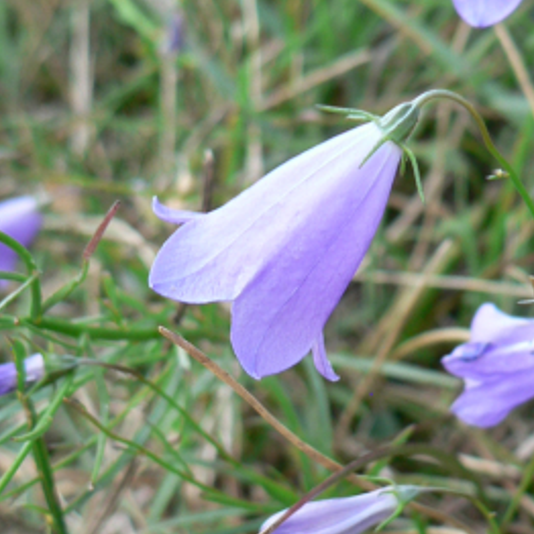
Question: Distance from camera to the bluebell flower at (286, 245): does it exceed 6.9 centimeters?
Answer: Yes.

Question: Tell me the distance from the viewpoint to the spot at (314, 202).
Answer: 10.2 centimeters.

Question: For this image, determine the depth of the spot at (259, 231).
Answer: 10.1 centimeters.

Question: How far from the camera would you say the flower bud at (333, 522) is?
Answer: 10.9 centimeters.

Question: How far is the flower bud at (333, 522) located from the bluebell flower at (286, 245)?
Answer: 2.4 centimeters.

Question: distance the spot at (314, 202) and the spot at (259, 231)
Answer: 0.5 centimeters.

